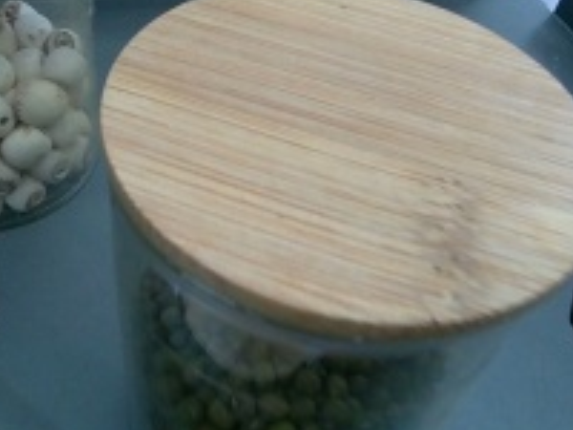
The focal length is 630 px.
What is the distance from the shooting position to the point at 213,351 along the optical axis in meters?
0.075

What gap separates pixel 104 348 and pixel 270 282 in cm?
9.4

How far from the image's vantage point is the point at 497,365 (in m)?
0.154

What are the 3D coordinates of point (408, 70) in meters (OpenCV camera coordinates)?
(0.017, -0.020, 0.088)

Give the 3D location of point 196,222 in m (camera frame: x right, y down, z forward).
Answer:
(-0.010, 0.001, 0.065)

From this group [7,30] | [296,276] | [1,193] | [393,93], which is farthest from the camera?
[1,193]

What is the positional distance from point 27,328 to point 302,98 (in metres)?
0.096

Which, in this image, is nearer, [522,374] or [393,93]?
[393,93]

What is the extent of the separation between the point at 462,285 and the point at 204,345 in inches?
1.19

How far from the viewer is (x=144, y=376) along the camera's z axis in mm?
97

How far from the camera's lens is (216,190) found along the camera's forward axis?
68 mm

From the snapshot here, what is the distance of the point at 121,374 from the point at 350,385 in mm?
81

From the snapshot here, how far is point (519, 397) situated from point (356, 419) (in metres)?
0.083

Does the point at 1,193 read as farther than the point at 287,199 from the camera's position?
Yes

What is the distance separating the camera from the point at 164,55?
0.082 meters

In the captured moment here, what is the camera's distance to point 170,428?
0.100m

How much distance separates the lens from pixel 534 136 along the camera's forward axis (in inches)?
3.20

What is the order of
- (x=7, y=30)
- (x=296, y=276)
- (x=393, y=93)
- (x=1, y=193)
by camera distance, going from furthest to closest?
1. (x=1, y=193)
2. (x=7, y=30)
3. (x=393, y=93)
4. (x=296, y=276)

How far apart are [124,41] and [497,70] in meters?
0.164

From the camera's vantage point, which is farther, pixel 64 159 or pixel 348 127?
pixel 64 159

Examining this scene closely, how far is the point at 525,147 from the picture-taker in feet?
0.261

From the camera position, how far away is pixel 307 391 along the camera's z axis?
7.5cm

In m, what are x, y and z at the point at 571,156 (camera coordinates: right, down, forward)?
(0.035, -0.007, 0.080)
